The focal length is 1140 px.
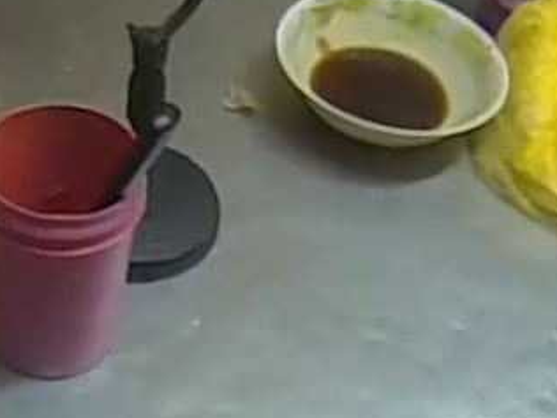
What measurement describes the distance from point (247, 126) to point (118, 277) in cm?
22.6

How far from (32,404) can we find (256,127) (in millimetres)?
282

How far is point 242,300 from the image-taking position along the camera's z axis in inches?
28.14

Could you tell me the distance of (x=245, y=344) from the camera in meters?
0.692

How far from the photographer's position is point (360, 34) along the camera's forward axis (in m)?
0.871

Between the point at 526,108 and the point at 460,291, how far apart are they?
0.149 m

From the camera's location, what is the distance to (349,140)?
2.720 ft

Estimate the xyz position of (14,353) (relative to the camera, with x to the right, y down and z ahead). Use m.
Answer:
(-0.149, 0.082, 0.637)

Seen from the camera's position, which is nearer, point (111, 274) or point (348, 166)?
point (111, 274)

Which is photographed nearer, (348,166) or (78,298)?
(78,298)

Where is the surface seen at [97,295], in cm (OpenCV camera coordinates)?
(-10.0, 4.8, 62.3)

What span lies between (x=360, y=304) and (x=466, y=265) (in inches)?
3.38

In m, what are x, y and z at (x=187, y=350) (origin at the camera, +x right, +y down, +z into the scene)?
(-0.055, 0.085, 0.682)

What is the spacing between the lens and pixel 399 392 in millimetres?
685

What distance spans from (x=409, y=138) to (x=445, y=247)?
0.094m

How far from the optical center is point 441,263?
0.764 m

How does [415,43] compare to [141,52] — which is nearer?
[141,52]

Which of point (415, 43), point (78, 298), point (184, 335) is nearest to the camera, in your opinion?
point (78, 298)

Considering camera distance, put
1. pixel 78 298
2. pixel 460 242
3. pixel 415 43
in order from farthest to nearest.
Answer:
pixel 415 43, pixel 460 242, pixel 78 298

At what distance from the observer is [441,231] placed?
2.569 feet

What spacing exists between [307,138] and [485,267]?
157 mm

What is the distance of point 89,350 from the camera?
640 mm

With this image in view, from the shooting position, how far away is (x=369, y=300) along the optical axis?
2.392 feet
